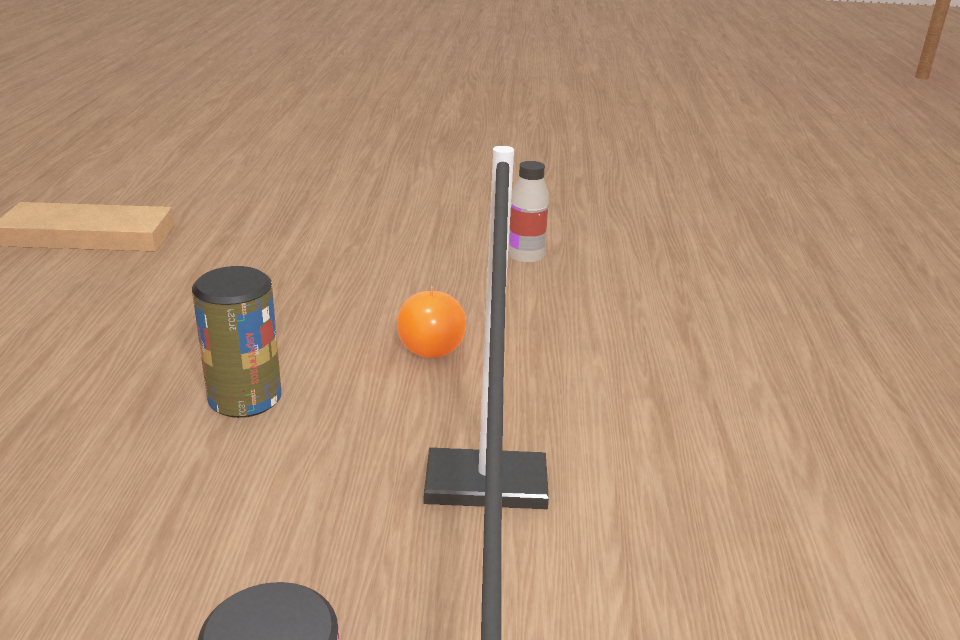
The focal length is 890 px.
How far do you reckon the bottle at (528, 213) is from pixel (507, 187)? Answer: 18.9 inches
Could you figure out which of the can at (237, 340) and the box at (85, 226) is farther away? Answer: the box
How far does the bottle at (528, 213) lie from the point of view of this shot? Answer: 41.6 inches
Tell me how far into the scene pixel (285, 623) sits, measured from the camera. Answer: 21.8 inches
